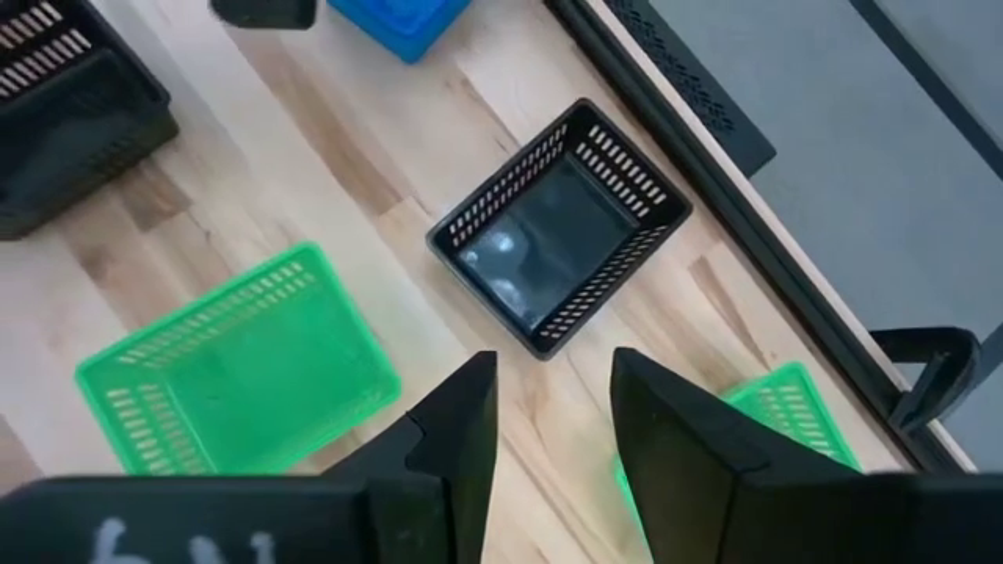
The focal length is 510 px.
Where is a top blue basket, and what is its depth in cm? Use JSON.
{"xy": [405, 24], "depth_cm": 38.1}
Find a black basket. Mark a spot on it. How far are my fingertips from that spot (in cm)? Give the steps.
Where the fingertips would meet: at (554, 370), depth ~ 10.9 cm
Black basket: at (566, 220), depth ~ 40.7 cm
Forward = object depth - fingertip depth = 40.7 - 10.9 = 29.8 cm
Right of the fingertips ~ 3.8 cm
Down from the fingertips ~ -6.9 cm
Total distance = sqrt(forward**2 + right**2 + down**2) = sqrt(29.8**2 + 3.8**2 + (-6.9)**2) = 30.8 cm
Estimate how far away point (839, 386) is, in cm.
40.7
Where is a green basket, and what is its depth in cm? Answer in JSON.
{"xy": [248, 378], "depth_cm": 35.7}
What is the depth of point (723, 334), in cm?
40.7
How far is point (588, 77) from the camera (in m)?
0.436
